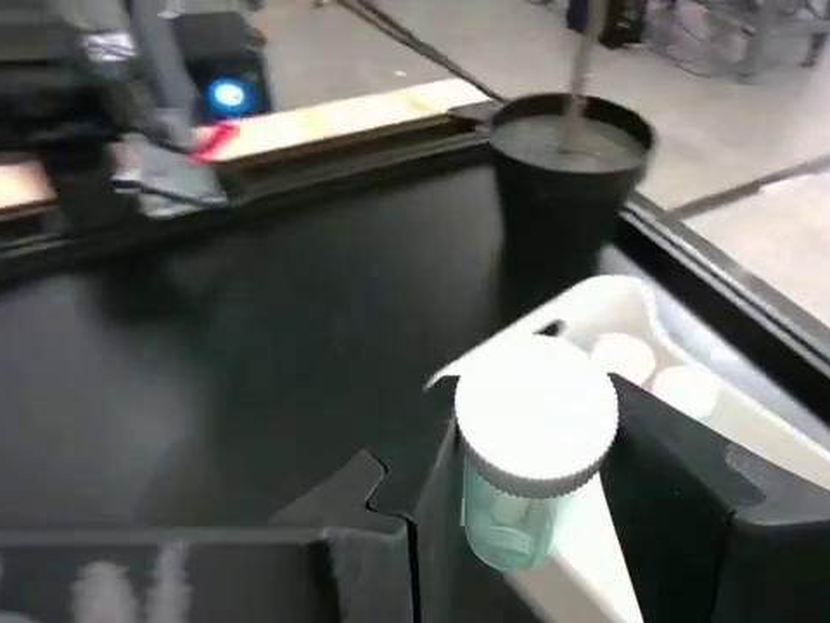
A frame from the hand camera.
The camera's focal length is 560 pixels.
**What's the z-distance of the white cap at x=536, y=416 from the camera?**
Maybe 8 cm.

